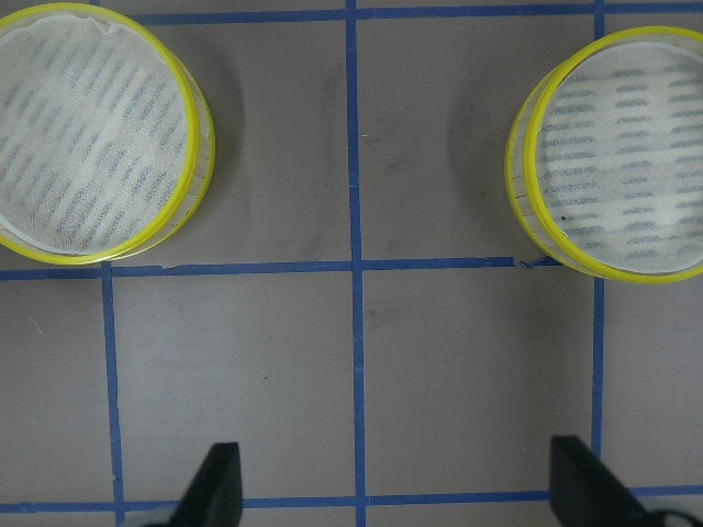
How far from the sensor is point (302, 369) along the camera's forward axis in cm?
50.2

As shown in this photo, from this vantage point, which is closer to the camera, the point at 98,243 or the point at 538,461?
the point at 98,243

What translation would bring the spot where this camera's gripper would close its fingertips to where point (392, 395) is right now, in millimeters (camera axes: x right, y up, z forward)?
(23, -75, 345)

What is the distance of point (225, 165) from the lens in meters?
0.486

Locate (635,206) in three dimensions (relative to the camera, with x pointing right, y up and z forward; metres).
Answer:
(0.258, 0.050, 0.472)

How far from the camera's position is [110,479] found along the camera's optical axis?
0.509 metres

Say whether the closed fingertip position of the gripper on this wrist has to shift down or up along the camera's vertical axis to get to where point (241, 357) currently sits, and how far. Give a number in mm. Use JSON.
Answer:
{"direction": "down", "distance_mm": 36}

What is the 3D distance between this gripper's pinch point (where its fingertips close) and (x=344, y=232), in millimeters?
345

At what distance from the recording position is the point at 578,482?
0.416 ft

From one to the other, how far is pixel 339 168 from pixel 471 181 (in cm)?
12.8

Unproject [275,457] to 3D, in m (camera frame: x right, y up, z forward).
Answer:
(-0.083, -0.198, 0.508)

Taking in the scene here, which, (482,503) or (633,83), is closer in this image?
(633,83)

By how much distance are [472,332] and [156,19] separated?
16.72 inches

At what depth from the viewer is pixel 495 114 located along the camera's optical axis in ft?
1.598

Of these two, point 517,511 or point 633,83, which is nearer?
point 633,83

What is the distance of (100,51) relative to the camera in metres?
0.445

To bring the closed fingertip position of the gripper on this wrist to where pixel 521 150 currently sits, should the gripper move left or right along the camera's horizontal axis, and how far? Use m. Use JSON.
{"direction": "right", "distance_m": 0.131}

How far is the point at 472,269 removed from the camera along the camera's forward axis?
0.497 meters

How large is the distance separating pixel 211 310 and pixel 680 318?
0.464 m

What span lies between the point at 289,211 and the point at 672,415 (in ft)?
1.423

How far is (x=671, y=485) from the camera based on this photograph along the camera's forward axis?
0.512 metres

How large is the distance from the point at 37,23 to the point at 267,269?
0.286 m

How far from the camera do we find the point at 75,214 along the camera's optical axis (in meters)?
0.462

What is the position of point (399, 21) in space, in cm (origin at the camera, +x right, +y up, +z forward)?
(3.9, 22.5, 47.7)

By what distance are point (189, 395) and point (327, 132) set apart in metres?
0.292
